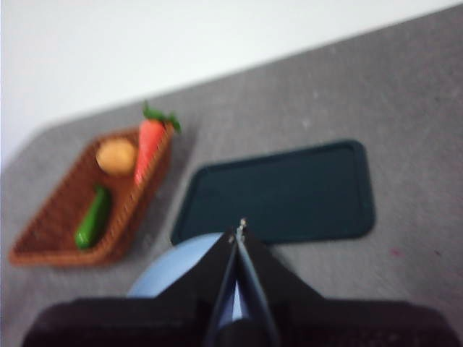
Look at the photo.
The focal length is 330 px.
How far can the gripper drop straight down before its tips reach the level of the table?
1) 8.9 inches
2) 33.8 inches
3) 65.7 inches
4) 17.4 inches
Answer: 1) 8.9 inches
